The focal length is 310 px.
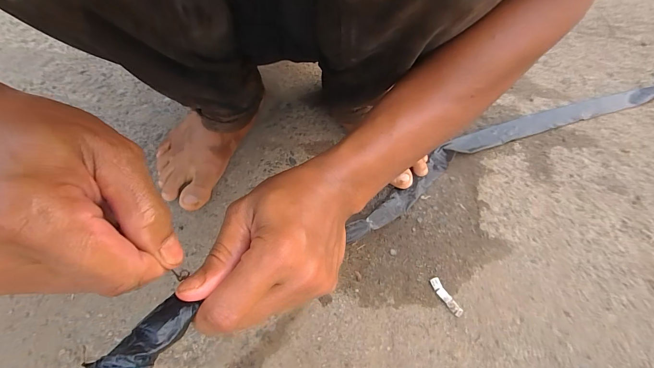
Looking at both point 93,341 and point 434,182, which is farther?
point 434,182

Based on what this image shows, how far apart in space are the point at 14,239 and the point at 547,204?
0.53m

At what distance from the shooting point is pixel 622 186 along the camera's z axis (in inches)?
17.69

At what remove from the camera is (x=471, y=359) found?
0.33 meters

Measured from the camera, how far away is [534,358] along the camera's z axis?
0.33m

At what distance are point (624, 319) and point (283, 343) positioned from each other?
38.9 cm

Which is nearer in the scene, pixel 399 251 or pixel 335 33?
pixel 335 33

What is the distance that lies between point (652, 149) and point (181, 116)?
2.469 feet

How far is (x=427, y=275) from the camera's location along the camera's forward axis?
0.38m

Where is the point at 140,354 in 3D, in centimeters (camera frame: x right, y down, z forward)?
(-9.2, 8.4, 15.3)

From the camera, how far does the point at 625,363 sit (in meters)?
0.33

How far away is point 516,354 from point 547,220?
18.5cm

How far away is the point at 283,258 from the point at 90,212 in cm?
9.4

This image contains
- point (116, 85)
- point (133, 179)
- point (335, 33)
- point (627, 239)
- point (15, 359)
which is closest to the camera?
point (133, 179)

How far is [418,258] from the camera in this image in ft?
1.27

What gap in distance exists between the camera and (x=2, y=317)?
0.33 meters

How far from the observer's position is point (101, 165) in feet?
0.49

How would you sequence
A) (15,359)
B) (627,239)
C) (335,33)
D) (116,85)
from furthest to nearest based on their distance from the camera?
(116,85)
(627,239)
(15,359)
(335,33)

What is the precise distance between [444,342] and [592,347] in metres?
0.16

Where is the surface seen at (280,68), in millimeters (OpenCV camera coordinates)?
(-85, -212, 571)

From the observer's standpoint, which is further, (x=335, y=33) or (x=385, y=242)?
(x=385, y=242)

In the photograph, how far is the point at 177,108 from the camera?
1.670ft

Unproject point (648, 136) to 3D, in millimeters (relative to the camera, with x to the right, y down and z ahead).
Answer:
(527, -77, 507)
